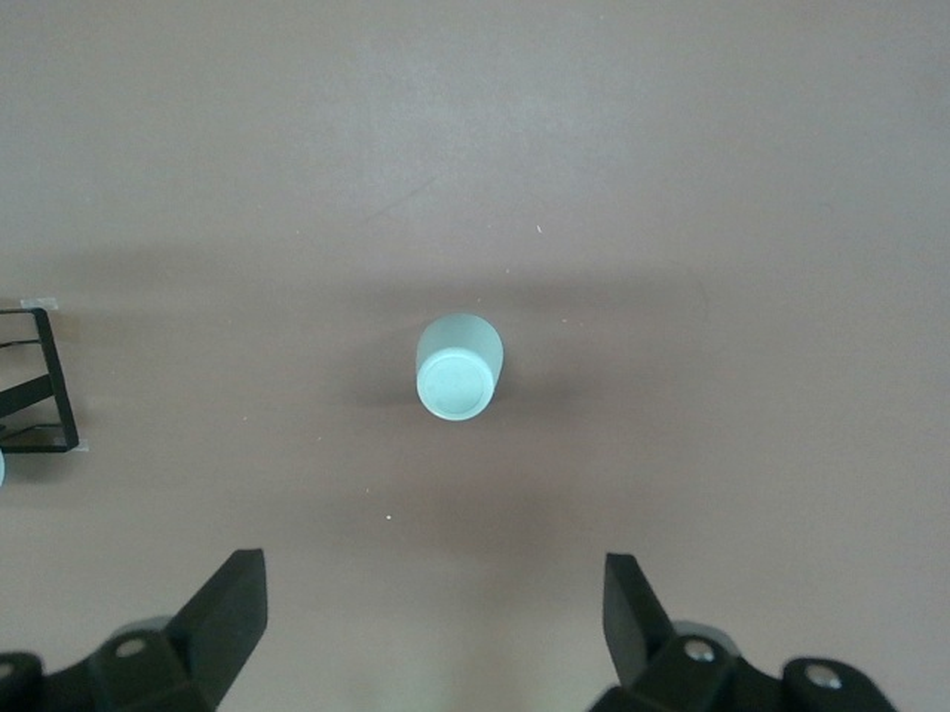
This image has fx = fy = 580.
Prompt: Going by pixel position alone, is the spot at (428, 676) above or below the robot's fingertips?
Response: Below

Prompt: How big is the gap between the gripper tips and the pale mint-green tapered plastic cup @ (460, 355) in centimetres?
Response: Around 25.4 cm

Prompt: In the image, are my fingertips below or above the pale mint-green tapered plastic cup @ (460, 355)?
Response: Below

